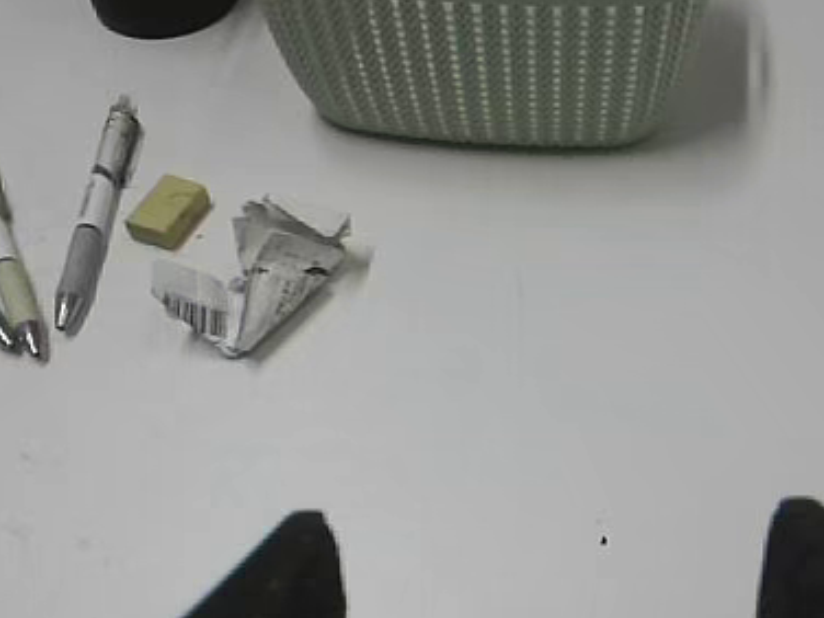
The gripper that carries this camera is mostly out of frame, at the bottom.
Compared with the fingertips, the waste paper located at (259, 272) sits off to the side by 113 millimetres left.
Only counting the approach direction, the basket located at (485, 42) is forward of the fingertip plane by 363 millimetres.
Pointing the fingers straight at the basket located at (485, 42) calls for a shift of 22 millimetres left and 9 millimetres up.
Looking through the camera, the waste paper located at (259, 272) is about 432 millimetres away.
